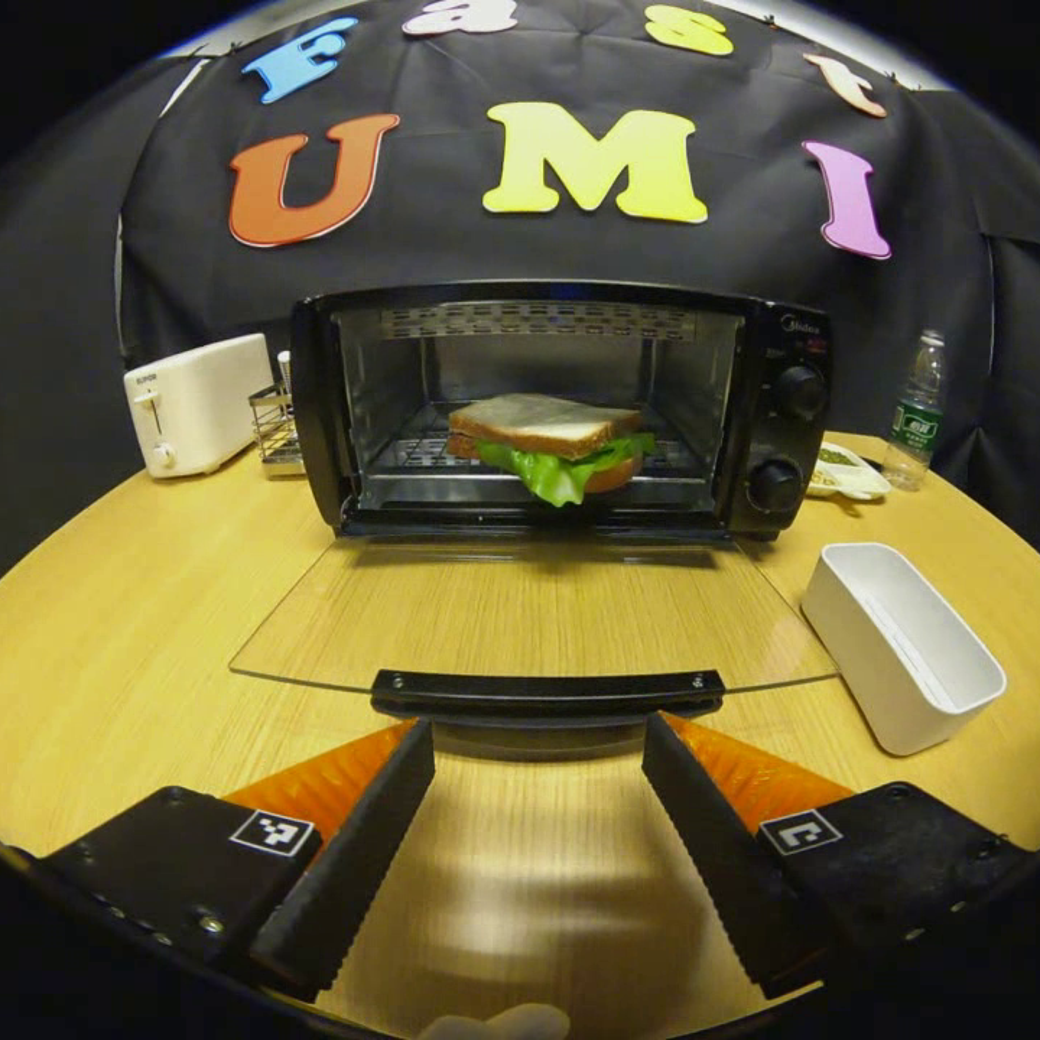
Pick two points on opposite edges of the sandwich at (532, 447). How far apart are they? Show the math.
Real size ≈ 13.0 cm
Edge pixels: (449, 434), (641, 465)
Apparent size = √((641 − 449)² + (465 − 434)²) = 194 px
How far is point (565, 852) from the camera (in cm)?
13.8
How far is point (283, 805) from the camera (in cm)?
7.9
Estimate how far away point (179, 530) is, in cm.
32.7
